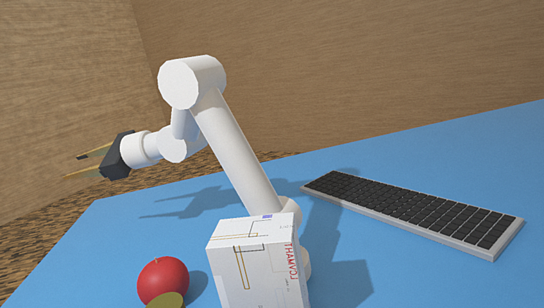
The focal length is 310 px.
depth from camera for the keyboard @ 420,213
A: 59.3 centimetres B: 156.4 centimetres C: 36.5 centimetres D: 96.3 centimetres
A
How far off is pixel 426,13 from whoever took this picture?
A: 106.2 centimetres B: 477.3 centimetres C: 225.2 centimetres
C
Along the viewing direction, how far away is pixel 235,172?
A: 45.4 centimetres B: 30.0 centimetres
A
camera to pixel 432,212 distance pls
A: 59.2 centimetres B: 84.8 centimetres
A
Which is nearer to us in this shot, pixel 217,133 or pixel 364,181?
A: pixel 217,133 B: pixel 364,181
A
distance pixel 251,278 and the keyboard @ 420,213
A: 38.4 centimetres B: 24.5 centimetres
A
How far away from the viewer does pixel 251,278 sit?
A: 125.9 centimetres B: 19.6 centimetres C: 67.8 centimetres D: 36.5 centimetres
D
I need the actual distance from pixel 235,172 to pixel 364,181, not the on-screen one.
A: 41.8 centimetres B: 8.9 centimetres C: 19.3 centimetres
A
